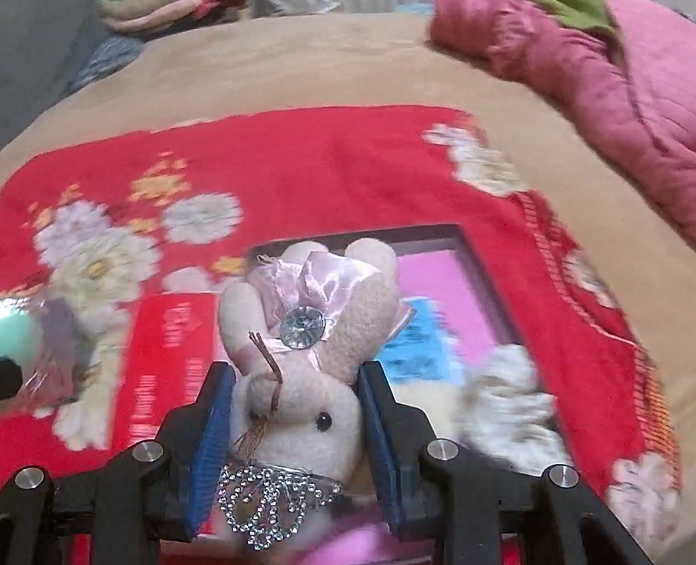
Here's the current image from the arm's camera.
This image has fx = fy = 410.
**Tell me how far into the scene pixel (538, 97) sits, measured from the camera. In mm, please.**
800

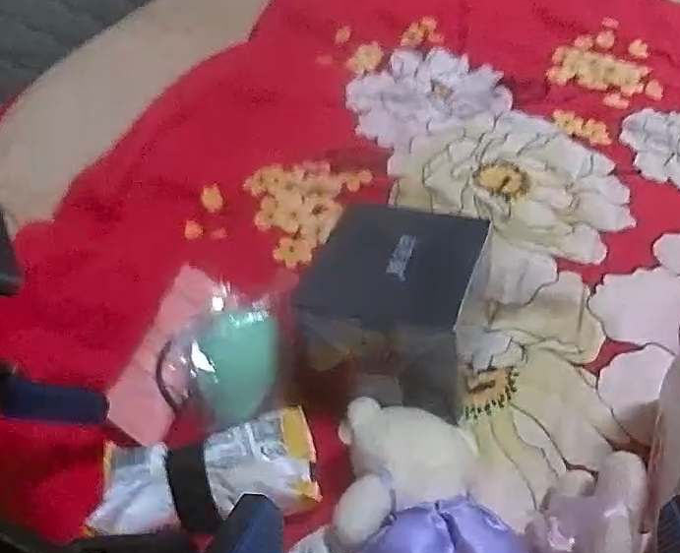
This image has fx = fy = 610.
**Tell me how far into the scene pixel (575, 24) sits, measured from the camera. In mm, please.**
512

